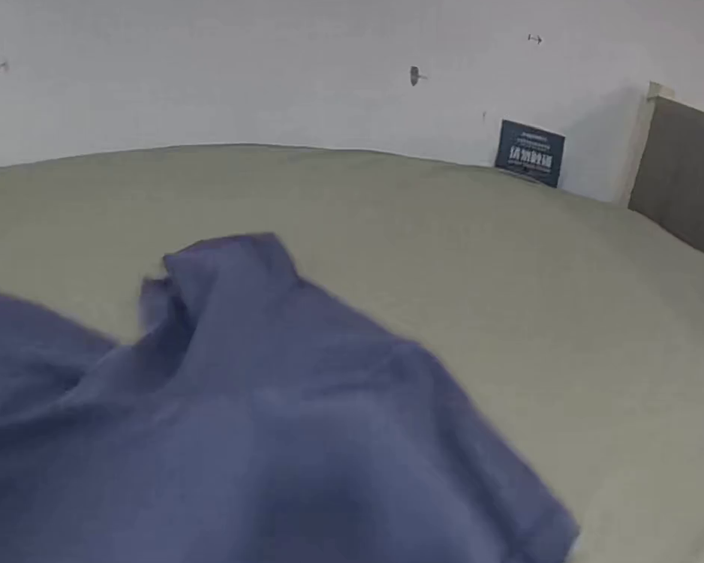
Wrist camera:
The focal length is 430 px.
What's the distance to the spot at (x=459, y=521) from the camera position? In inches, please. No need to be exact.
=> 7 inches
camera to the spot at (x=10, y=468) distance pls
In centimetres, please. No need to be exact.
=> 15 centimetres
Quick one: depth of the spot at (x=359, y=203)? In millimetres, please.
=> 566 millimetres
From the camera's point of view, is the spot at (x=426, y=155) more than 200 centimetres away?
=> no
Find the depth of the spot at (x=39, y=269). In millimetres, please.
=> 338 millimetres
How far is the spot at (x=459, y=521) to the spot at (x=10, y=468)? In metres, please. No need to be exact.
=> 0.23 metres
